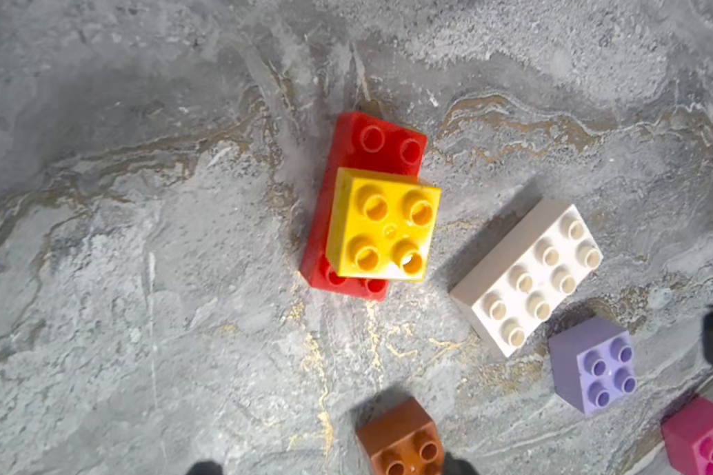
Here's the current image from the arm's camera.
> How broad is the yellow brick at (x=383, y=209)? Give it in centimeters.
3.5 centimeters
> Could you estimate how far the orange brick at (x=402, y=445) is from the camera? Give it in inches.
7.8 inches
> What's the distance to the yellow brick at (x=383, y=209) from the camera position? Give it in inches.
6.0 inches
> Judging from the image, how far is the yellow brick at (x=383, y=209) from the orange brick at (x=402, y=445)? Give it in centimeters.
10.3 centimeters
